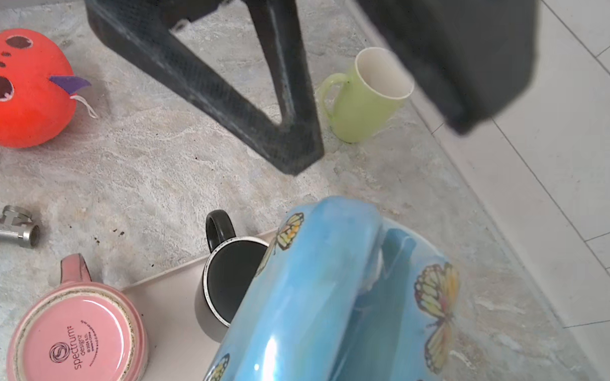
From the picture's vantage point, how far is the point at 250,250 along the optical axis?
0.980ft

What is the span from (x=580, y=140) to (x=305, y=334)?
538mm

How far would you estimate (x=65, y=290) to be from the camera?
0.21 m

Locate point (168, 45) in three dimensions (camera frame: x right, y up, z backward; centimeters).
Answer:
(-4.1, 4.0, -9.7)

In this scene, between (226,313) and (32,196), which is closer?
(226,313)

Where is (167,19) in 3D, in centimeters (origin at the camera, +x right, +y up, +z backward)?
(-4.2, 4.8, -10.1)

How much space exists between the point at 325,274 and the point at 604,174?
0.53 meters

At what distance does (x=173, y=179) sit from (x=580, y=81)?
504 mm

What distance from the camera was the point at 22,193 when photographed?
33.1 cm

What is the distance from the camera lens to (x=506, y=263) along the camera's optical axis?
1.777 ft

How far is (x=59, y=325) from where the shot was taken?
0.655 ft

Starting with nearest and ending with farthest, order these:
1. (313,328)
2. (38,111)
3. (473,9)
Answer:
(473,9) → (313,328) → (38,111)

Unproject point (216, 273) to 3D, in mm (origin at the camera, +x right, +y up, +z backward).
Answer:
(-77, -67, -277)

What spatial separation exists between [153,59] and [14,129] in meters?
0.32

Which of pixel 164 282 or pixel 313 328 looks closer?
pixel 313 328

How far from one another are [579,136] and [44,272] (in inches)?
25.31

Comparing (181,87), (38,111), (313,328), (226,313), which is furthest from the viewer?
(38,111)

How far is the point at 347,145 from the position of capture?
0.54 metres

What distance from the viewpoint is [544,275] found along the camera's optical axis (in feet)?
1.82

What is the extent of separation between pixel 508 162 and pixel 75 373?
59.4 centimetres

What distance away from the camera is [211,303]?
26.3 cm

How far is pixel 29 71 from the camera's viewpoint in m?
0.31

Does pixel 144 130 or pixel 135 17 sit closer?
pixel 135 17
